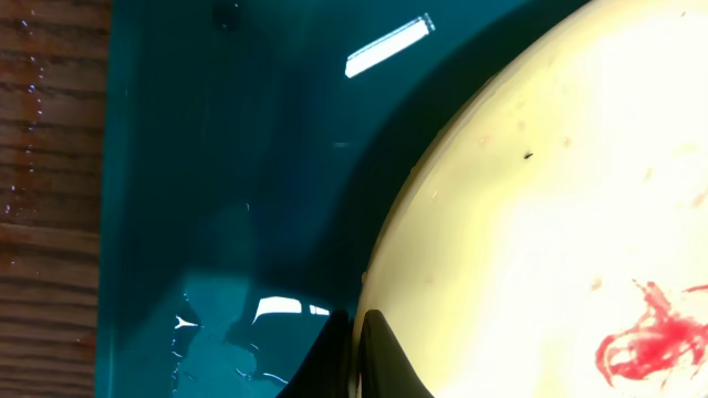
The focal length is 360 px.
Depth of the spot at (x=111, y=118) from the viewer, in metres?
0.081
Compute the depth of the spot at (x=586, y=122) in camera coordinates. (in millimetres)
97
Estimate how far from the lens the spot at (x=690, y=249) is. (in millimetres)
115
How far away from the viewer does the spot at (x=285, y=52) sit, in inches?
3.2
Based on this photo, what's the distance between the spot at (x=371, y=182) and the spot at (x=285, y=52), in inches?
1.5
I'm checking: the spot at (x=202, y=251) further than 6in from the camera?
No.
